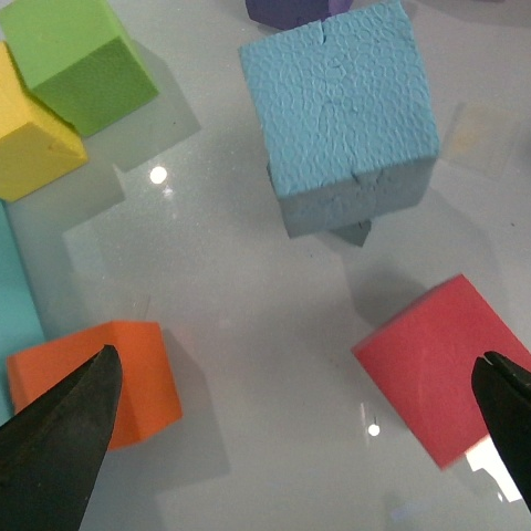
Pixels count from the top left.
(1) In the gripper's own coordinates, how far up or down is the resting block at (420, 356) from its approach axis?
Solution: down: 5.4 cm
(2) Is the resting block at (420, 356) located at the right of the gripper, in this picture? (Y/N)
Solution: Y
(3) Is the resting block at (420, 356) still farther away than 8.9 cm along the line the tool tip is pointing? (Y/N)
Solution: N
